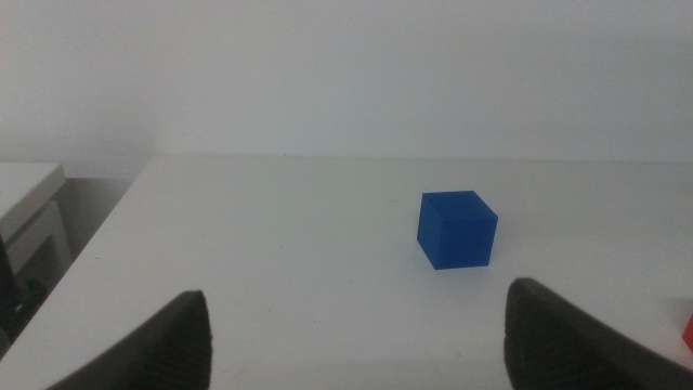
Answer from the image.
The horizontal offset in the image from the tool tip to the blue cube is 9 cm right.
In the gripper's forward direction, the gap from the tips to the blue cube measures 28 cm.
